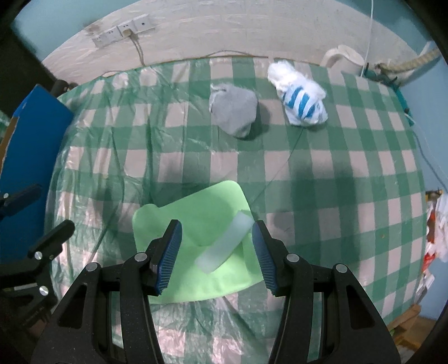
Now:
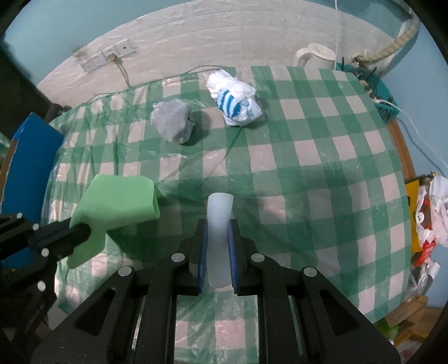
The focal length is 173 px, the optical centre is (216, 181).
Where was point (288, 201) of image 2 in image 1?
[342, 212]
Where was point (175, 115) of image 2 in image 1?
[246, 103]
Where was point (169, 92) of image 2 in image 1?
[218, 74]
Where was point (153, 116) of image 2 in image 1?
[213, 100]
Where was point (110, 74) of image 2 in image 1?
[124, 51]
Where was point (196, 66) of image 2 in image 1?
[218, 50]
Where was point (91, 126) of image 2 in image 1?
[113, 103]
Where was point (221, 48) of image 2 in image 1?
[248, 35]
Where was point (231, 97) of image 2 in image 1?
[306, 95]
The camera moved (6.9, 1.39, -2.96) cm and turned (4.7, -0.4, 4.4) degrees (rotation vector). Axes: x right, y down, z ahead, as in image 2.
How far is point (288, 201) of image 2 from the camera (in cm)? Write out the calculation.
In image 1: (342, 212)
Lens distortion: too large to triangulate
Depth by eye ≈ 18.3 cm
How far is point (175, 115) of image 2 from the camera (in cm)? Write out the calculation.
In image 1: (246, 103)
Lens distortion: too large to triangulate
Depth by eye ≈ 18.2 cm
